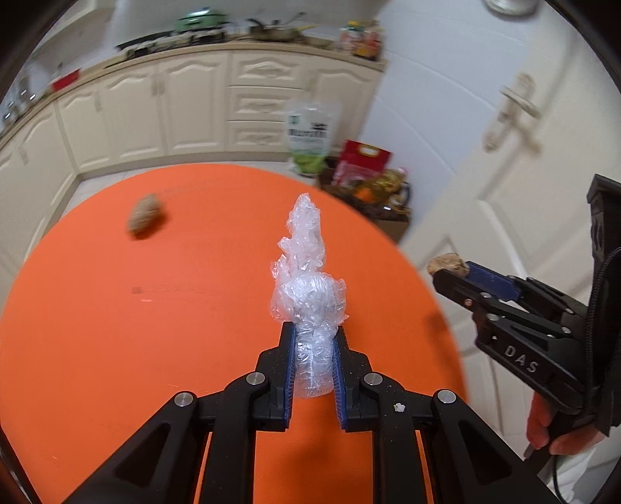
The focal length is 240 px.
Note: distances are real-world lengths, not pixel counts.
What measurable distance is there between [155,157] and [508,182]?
1683mm

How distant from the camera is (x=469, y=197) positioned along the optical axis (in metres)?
0.513

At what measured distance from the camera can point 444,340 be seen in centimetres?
21.2

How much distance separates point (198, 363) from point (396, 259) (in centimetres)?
21.8

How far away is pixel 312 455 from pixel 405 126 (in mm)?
1158

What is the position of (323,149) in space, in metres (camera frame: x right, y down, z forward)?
(0.061, -0.681, 1.248)

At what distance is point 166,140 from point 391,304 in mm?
1496

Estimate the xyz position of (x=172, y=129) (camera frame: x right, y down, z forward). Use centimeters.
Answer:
(-79.3, -80.5, 103.7)

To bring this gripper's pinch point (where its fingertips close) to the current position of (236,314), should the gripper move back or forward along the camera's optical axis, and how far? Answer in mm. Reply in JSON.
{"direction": "forward", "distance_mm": 59}

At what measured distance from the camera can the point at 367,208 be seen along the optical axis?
0.936 m

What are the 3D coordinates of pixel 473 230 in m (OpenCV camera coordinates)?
(0.408, -0.103, 0.516)

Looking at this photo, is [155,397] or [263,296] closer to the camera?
[155,397]

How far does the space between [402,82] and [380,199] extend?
61.3 centimetres

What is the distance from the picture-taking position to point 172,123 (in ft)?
3.304

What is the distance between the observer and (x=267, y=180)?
11.22 inches

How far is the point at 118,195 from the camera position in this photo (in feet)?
0.763

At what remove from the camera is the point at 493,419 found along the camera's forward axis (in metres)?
0.390

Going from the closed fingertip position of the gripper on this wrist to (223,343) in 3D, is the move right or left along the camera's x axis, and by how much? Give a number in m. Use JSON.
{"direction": "left", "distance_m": 0.068}

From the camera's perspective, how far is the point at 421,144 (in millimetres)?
817

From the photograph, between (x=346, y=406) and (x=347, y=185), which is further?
(x=347, y=185)

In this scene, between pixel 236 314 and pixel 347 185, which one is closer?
pixel 236 314

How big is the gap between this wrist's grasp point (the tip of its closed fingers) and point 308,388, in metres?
0.030

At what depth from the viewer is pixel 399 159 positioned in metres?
0.974

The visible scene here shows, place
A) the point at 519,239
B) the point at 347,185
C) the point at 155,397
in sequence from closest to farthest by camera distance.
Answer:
1. the point at 155,397
2. the point at 519,239
3. the point at 347,185

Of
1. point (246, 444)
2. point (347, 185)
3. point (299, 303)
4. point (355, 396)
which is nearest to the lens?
point (246, 444)

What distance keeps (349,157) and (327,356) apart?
3.667 feet

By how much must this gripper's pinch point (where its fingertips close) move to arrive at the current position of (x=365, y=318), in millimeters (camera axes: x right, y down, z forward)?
(47, 7, 79)
